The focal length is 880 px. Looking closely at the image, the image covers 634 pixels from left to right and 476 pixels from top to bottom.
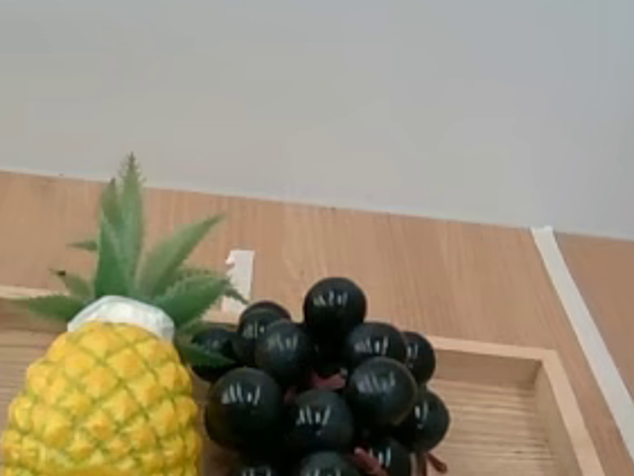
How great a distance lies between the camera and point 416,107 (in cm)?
47.0

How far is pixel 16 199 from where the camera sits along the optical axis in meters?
0.456

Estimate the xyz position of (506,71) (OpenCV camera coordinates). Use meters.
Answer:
(0.095, -0.083, 0.461)

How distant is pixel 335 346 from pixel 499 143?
23.5 cm

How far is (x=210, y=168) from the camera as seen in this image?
1.594 ft

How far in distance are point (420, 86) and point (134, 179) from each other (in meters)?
0.203

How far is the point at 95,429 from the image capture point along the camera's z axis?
225mm

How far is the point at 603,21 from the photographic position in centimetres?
45.0

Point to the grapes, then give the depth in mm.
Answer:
[314,432], 244 mm

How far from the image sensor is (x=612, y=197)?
497mm

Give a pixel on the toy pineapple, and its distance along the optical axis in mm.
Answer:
(102, 427), 225 mm

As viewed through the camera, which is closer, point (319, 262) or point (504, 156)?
point (319, 262)

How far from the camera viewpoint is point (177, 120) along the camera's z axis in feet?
1.550

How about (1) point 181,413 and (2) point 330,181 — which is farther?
(2) point 330,181

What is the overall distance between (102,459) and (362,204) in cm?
29.5

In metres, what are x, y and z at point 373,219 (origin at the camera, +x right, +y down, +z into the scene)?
(0.030, -0.009, 0.490)

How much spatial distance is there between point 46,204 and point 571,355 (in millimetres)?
273

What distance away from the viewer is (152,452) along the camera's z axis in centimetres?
23.1

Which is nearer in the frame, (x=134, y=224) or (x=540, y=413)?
(x=134, y=224)
